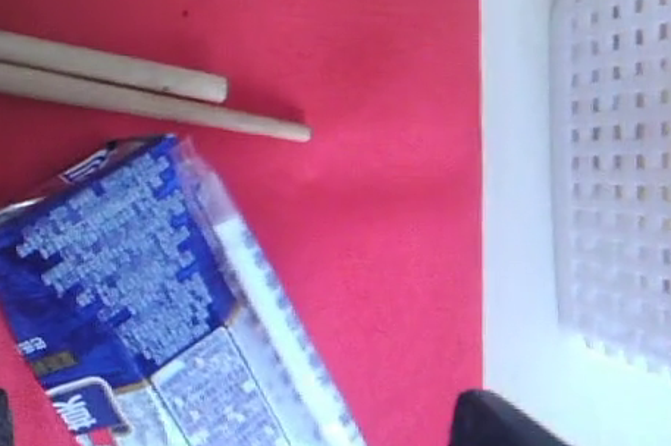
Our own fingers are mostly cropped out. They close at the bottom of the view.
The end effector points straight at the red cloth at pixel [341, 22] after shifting 3.0 centimetres right and 6.0 centimetres up.
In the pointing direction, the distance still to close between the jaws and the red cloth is 10.7 centimetres.
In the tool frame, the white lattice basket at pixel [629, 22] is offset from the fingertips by 11.6 centimetres right, 5.9 centimetres up and 11.9 centimetres forward.
